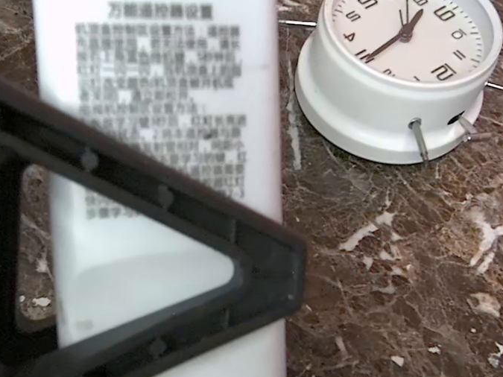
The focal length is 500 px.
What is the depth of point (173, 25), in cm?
9.7
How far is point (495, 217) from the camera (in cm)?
29.1
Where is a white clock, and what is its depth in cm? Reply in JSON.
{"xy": [398, 56], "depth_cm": 28.6}
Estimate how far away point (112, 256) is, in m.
0.097
